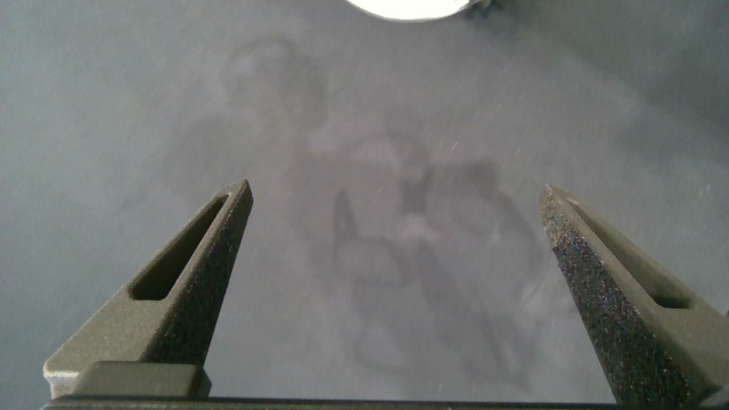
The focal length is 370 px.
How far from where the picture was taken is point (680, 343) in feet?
0.227

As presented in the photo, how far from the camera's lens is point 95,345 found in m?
0.067

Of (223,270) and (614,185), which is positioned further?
(614,185)

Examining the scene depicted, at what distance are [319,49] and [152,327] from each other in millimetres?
216

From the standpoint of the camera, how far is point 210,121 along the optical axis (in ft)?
0.850

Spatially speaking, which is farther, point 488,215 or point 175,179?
point 175,179

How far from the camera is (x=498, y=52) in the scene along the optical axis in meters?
0.230

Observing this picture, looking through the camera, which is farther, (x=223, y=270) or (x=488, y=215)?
(x=488, y=215)

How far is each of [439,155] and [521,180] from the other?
5.4cm

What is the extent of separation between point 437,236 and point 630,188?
12.1 cm

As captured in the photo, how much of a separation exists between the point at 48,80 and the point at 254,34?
165 mm

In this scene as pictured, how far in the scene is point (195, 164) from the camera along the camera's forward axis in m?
0.263

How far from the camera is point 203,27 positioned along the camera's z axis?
10.01 inches

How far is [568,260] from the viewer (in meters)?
0.105

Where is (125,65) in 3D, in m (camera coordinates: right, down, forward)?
(-0.172, -0.101, 0.264)

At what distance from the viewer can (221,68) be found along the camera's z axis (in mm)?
255

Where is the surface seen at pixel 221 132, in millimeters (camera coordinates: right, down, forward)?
(-100, -51, 259)
